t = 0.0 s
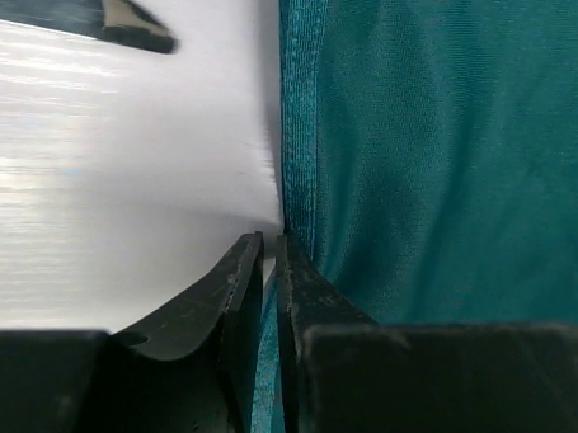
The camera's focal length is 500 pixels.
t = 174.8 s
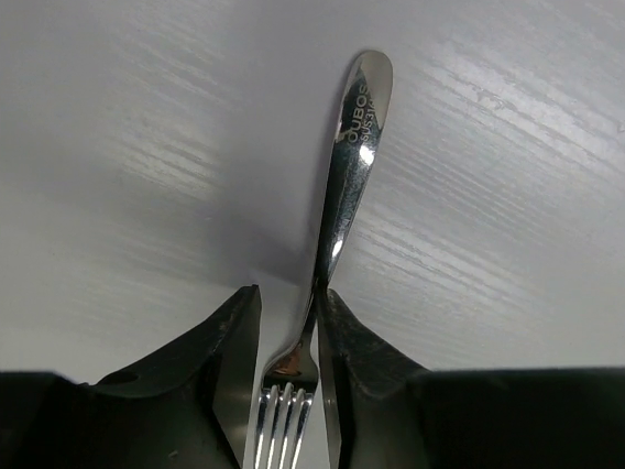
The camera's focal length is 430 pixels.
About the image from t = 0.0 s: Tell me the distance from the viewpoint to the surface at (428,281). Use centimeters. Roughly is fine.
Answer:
17 centimetres
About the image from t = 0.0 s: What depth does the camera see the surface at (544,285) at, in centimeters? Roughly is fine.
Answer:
19 centimetres
